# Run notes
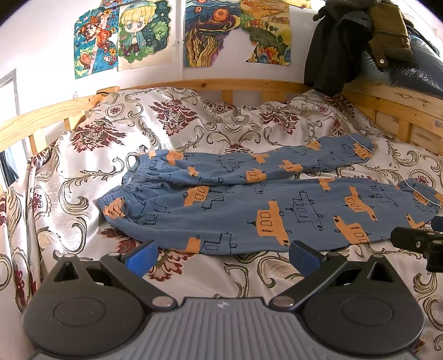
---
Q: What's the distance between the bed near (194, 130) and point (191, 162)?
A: about 0.160 meters
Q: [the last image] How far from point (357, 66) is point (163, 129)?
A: about 0.747 meters
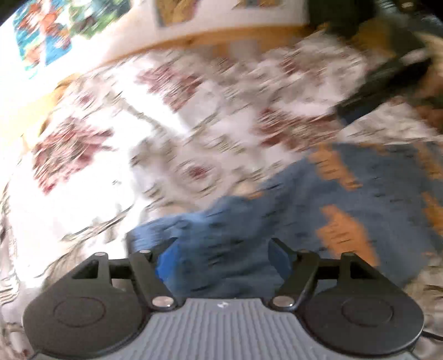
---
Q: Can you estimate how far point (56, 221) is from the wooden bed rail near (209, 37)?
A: about 0.700 meters
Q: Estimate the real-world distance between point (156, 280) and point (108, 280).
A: about 0.019 meters
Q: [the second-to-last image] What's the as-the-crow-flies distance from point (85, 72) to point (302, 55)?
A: about 1.081 meters
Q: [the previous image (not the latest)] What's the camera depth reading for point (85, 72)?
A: about 0.691 meters
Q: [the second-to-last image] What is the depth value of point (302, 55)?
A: about 0.825 meters
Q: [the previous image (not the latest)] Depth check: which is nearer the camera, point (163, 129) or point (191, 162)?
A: point (191, 162)
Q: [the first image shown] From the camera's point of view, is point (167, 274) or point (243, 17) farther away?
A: point (243, 17)
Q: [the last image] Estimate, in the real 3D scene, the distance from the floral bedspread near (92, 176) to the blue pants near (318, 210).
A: about 0.247 meters
